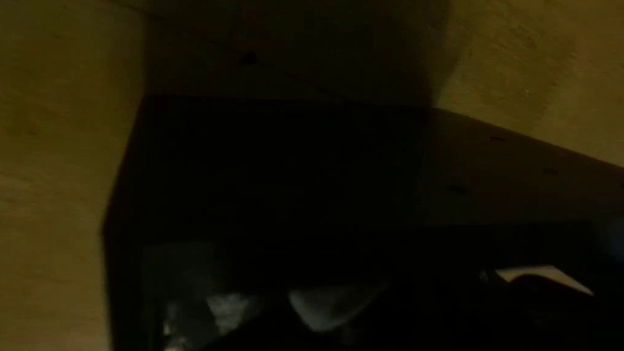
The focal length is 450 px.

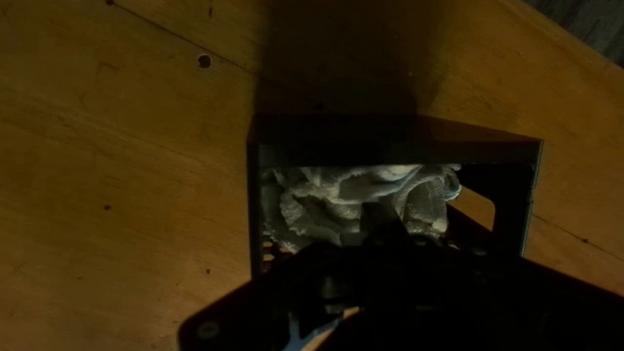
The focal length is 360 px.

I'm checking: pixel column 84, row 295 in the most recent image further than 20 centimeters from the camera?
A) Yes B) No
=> A)
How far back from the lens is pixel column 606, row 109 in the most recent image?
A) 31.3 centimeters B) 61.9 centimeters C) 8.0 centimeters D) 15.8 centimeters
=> A)
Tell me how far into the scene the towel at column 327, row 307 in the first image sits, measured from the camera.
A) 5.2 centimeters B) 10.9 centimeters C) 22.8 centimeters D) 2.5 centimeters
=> B)
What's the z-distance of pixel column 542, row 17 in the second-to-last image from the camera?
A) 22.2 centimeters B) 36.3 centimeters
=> A)
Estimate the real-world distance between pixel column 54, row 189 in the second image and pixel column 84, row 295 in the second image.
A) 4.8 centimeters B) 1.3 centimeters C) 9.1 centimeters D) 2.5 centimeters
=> C)
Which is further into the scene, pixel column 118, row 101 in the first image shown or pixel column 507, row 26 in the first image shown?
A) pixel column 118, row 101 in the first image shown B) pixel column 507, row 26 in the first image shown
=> B)
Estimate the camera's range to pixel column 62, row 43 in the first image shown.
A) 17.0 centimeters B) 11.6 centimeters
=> A)
